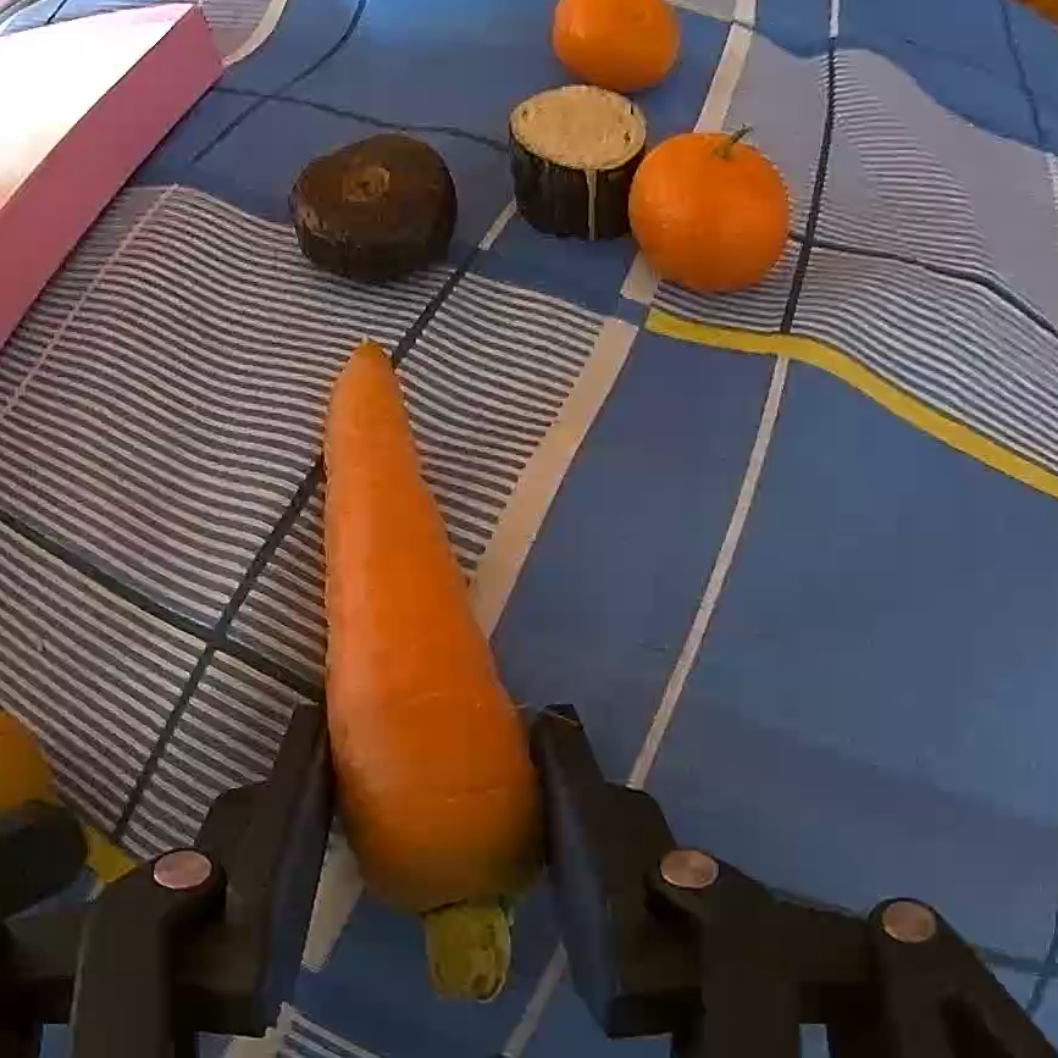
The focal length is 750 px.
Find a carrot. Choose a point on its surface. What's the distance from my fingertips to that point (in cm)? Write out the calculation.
Where the fingertips would meet: pixel (438, 733), depth ~ 12.9 cm
Carrot: pixel (413, 603), depth ~ 11.3 cm
Forward = object depth - fingertip depth = 11.3 - 12.9 = -1.6 cm
Right of the fingertips ~ -0.4 cm
Down from the fingertips ~ -2.5 cm
Total distance = sqrt(forward**2 + right**2 + down**2) = sqrt((-1.6)**2 + (-0.4)**2 + (-2.5)**2) = 3.0 cm
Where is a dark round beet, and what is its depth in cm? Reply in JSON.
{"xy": [371, 205], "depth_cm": 15.8}
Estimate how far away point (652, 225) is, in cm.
15.0
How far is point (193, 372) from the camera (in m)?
0.166
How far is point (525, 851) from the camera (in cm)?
9.6
